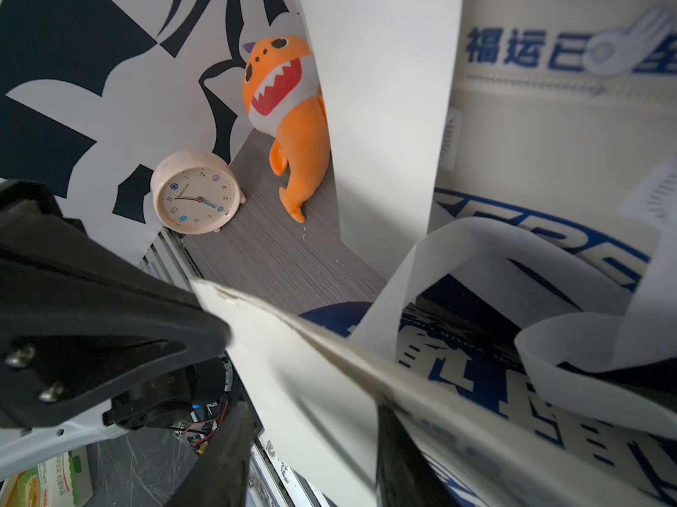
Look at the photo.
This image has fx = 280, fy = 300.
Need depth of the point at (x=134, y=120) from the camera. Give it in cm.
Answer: about 42.8 cm
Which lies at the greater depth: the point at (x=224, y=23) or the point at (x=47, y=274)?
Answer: the point at (x=224, y=23)
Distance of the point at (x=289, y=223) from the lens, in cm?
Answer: about 42.1 cm
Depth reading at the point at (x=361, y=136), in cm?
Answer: about 13.0 cm
